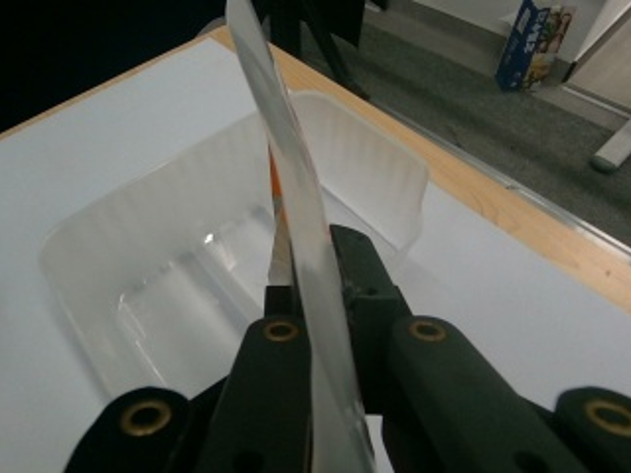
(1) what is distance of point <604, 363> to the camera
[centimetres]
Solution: Depth: 31.4 cm.
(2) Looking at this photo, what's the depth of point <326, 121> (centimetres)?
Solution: Point <326, 121> sits about 34.7 cm away.
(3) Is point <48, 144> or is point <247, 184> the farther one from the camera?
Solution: Point <48, 144> is the farther one.
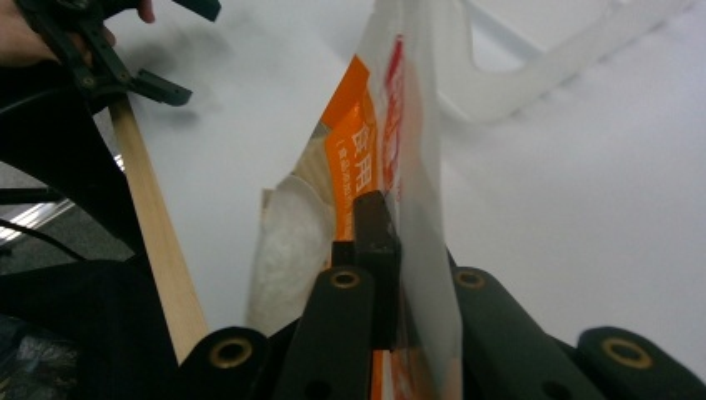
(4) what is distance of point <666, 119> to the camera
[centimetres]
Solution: Depth: 22.1 cm.
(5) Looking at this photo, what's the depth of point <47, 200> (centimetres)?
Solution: Point <47, 200> sits about 127.6 cm away.
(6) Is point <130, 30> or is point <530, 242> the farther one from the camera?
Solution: Point <130, 30> is the farther one.
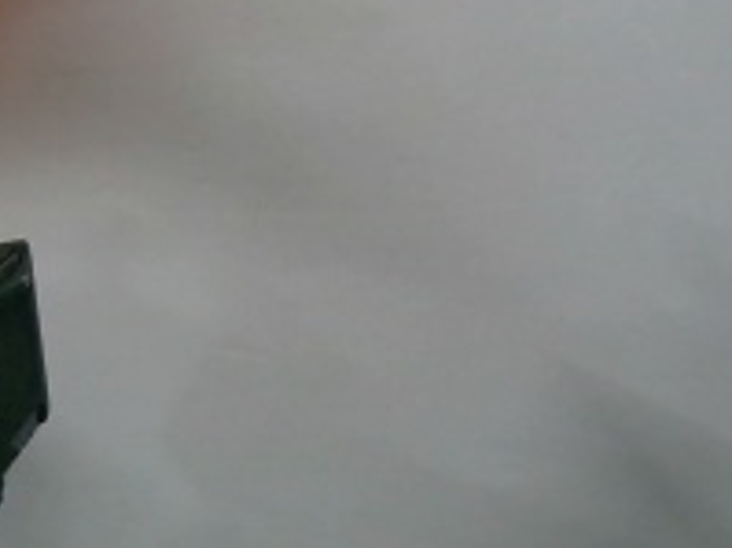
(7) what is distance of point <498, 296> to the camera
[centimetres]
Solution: Depth: 14.0 cm.
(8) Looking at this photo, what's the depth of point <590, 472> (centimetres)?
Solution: Point <590, 472> sits about 13.0 cm away.
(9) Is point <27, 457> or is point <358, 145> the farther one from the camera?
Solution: Point <358, 145> is the farther one.
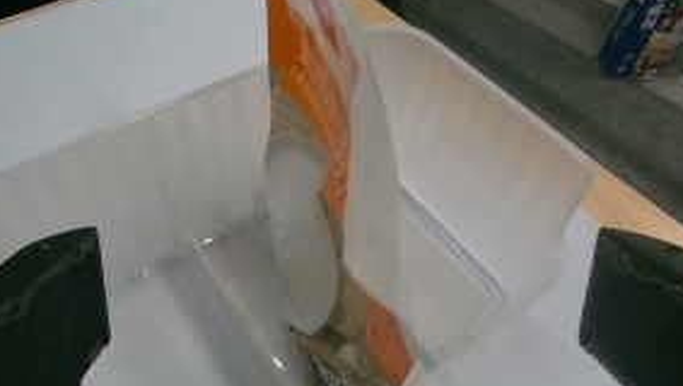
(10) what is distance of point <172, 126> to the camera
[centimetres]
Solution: Depth: 22.2 cm.
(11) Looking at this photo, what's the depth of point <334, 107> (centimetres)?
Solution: Point <334, 107> sits about 17.7 cm away.
